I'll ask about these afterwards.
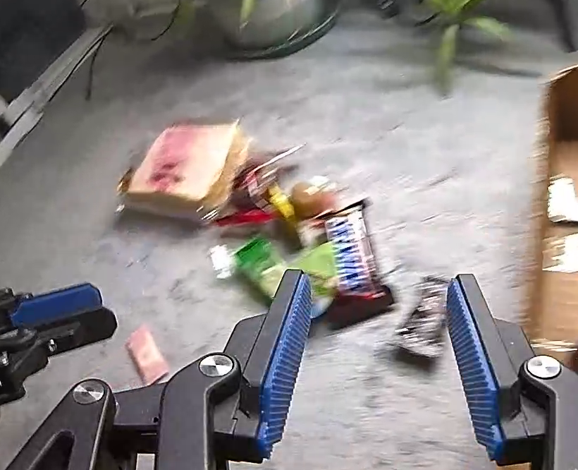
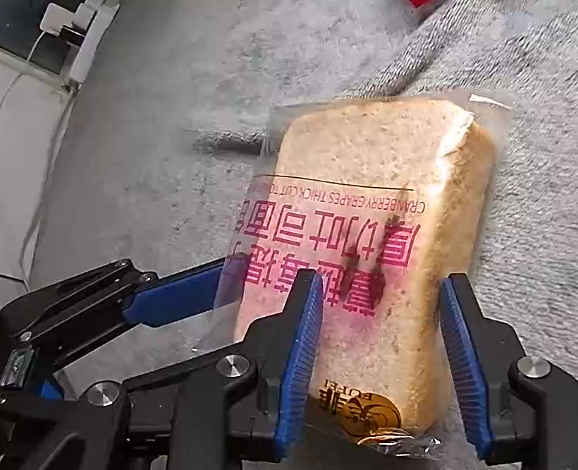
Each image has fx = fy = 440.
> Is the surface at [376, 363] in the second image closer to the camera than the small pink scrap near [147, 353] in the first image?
yes
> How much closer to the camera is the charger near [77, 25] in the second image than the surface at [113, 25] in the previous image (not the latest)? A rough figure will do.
9 inches
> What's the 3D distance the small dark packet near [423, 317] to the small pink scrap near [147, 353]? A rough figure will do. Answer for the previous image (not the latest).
approximately 8 inches
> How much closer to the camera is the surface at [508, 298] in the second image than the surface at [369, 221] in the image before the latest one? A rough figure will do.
7 inches
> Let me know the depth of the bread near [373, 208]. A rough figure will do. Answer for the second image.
approximately 5 inches
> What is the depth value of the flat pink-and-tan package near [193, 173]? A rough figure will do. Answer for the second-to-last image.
approximately 14 inches
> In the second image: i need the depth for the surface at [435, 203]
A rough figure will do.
approximately 5 inches
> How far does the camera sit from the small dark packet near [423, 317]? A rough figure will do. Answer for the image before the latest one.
approximately 10 inches
